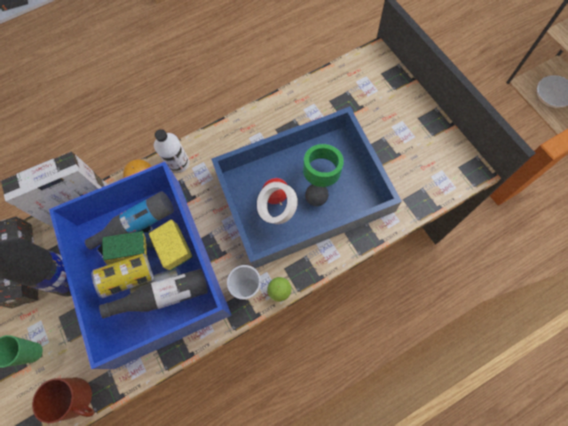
| depth at the cup at (25, 353) (centimetres) | 94.8 |
| which nearer the sponge at (123, 247) or pixel (464, 50) | sponge at (123, 247) |
| the bottle at (159, 295) depth (centimetres) | 93.2 |
| farther of the can at (122, 275) and pixel (5, 128) | pixel (5, 128) |
| camera-to-pixel (532, 77) distance (centimetres) | 194.4 |
| sensor-to-pixel (157, 269) distance (centimetres) | 107.8 |
| pixel (293, 168) vs pixel (104, 348) nearer | pixel (104, 348) |
